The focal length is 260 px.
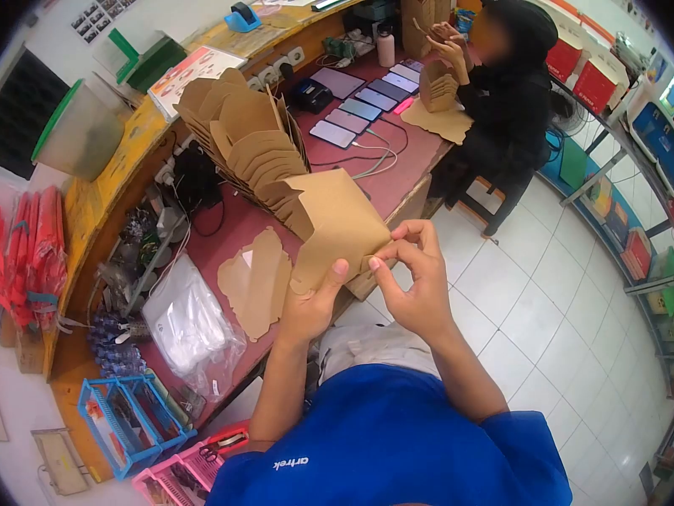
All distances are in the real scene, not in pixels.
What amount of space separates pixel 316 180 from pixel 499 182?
0.982 m

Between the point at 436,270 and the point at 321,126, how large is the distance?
76.7 centimetres

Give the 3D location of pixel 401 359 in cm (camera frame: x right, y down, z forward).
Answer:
(12.5, 20.2, 45.7)

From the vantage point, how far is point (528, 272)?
1.257 m

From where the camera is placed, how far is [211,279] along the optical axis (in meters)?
0.767

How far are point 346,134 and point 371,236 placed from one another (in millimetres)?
653

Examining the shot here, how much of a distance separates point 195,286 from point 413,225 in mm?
705

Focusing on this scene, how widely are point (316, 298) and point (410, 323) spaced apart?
0.347ft

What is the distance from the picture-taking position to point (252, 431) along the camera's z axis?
1.090 feet

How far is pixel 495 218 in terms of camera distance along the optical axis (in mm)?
1206

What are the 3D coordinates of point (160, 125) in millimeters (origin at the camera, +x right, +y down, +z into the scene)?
(-394, -292, 429)

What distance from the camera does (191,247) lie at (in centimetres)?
81.2

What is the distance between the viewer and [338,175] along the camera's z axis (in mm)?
322

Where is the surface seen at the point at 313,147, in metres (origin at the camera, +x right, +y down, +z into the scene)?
(-0.081, -0.365, 0.839)

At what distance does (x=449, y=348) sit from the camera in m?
0.268

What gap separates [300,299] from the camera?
28.1 cm

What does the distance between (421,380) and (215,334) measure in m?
0.596

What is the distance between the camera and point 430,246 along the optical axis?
27.9 cm
